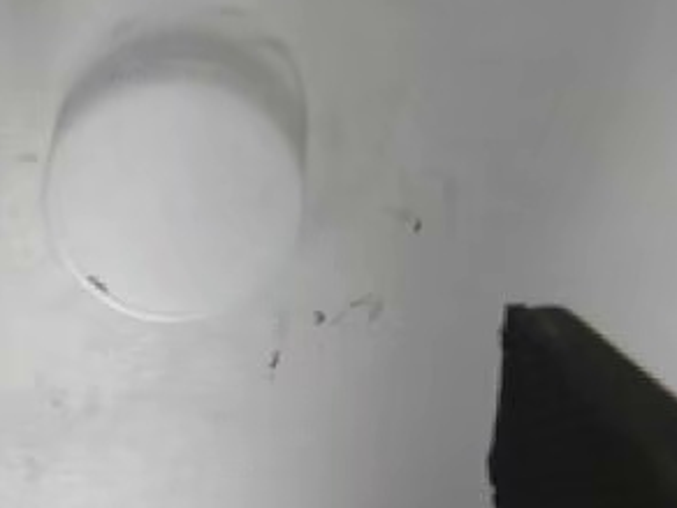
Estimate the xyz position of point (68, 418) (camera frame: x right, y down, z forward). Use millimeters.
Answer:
(-44, 27, 187)

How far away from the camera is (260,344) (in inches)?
7.28

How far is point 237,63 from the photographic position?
0.540 feet

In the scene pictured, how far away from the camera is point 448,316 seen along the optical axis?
0.186 metres

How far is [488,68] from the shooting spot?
0.555ft

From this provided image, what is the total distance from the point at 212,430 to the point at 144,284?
29 mm

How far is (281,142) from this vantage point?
0.559 ft

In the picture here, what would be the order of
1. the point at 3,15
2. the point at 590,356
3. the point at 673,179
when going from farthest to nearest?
the point at 673,179 > the point at 3,15 > the point at 590,356

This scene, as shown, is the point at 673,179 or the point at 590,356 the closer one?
the point at 590,356

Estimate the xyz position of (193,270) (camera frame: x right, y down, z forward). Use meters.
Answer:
(-0.023, 0.003, 0.178)

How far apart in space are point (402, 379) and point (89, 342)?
2.02 inches

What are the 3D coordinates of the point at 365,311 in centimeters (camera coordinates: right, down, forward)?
(0.4, 0.9, 18.5)

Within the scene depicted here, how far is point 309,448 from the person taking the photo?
0.638ft

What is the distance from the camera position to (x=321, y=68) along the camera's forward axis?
0.546 feet

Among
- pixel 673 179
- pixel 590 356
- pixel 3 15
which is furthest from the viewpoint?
pixel 673 179

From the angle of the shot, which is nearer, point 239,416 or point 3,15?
point 3,15

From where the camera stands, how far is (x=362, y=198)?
0.578 feet

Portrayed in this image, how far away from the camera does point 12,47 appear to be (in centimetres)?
16.0

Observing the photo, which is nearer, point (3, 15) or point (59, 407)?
point (3, 15)

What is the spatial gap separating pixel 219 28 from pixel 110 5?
0.016 metres

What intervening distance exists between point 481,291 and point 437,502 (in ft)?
0.132

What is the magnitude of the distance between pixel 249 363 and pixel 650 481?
0.340ft
